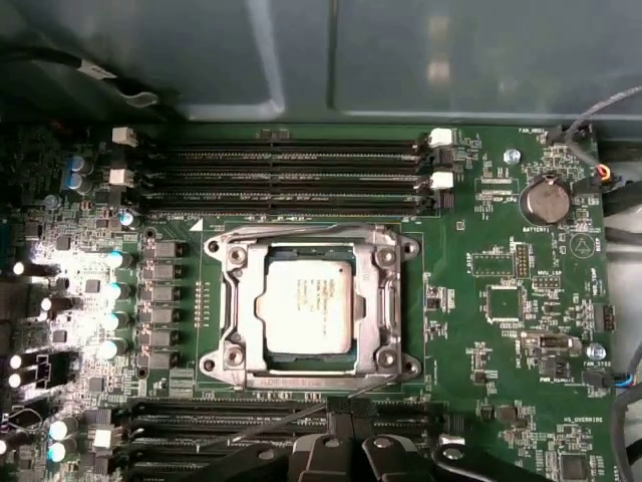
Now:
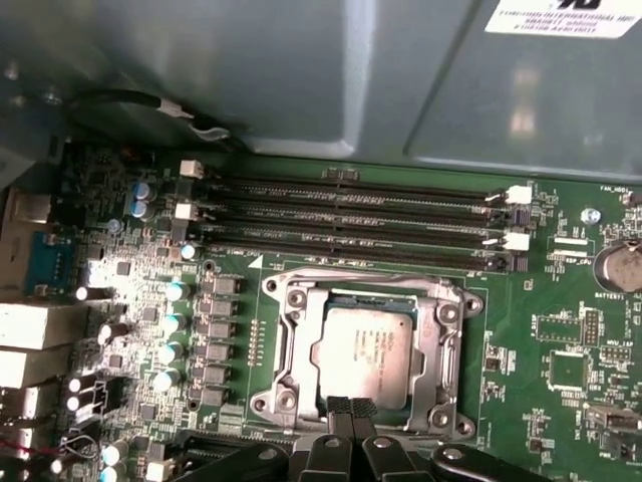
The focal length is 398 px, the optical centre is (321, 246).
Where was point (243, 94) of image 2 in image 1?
[161, 48]
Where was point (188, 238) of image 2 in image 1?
[124, 203]
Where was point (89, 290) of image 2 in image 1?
[27, 266]
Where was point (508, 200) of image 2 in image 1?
[431, 143]
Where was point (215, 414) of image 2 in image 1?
[164, 379]
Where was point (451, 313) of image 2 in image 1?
[389, 256]
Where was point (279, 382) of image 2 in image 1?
[226, 339]
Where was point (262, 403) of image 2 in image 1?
[211, 363]
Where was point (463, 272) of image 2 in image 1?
[398, 218]
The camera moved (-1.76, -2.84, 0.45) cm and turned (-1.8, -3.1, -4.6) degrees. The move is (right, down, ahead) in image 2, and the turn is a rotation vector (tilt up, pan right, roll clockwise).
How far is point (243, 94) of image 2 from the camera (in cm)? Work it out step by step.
Match in image 1: (161, 48)
Lens distortion: small
Without the rotation = (161, 48) rotated by (1.8, 3.1, 4.6) degrees = (200, 25)
Shift in y = 25 − 94 = -69 px
Pixels from centre = 25 − 246 = -221 px
Depth = (focal length × move down − pixels from centre × move ahead) ÷ shift = (398 × (-2.84) − (-221) × 0.45) ÷ (-69) = (-1130.32 − (-99.45)) ÷ (-69) = -1030.87 ÷ (-69) = 14.9 cm
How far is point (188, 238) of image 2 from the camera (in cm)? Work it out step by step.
Match in image 1: (124, 203)
Lens distortion: small
Without the rotation = (124, 203) rotated by (1.8, 3.1, 4.6) degrees = (154, 177)
Shift in y = 177 − 238 = -61 px
Pixels from centre = 177 − 246 = -69 px
Depth = (focal length × move down − pixels from centre × move ahead) ÷ shift = (398 × (-2.84) − (-69) × 0.45) ÷ (-61) = (-1130.32 − (-31.05)) ÷ (-61) = -1099.27 ÷ (-61) = 18.0 cm
